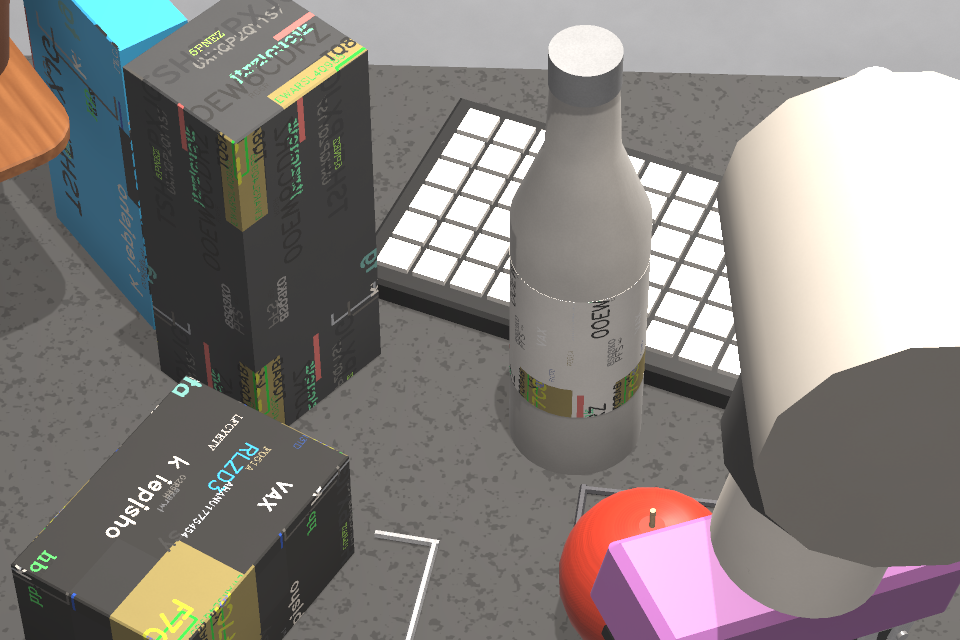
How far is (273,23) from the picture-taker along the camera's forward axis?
4.174 ft

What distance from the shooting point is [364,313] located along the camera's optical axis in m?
1.37

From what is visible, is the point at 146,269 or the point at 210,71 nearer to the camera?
the point at 210,71

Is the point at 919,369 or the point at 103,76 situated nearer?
the point at 919,369

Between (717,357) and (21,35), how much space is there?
787mm

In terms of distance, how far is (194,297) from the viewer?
133.1 centimetres

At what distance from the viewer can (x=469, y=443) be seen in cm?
137.0

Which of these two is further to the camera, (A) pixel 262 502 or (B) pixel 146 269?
(B) pixel 146 269

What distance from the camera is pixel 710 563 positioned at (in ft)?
3.37

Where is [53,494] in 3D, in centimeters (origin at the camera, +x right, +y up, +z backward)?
(-19.0, -7.8, -135.1)

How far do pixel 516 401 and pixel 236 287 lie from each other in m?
0.14

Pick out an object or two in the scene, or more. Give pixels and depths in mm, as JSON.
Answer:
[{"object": "box", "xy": [258, 203], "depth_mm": 1261}]

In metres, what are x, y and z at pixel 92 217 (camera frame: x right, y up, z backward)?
(-0.181, 0.048, -1.418)

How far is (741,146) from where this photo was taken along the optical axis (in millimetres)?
966

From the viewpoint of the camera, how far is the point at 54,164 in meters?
1.43

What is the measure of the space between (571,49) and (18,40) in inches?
35.10

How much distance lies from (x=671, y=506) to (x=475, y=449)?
138 mm

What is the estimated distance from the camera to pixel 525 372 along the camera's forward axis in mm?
1321
